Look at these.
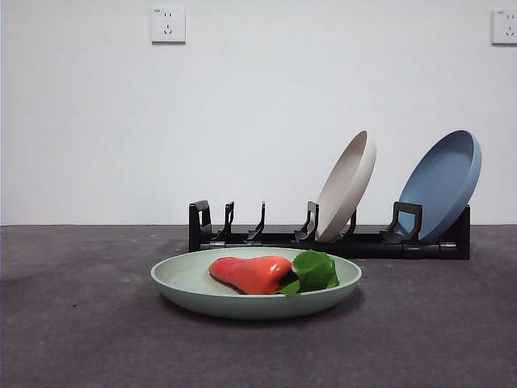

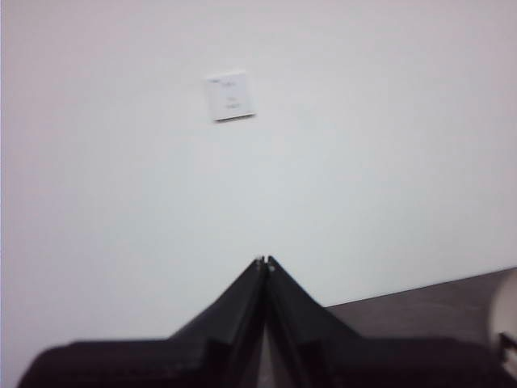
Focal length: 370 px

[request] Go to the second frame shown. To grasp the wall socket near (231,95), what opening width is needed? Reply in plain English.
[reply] About 9.1 centimetres, judging by the image.
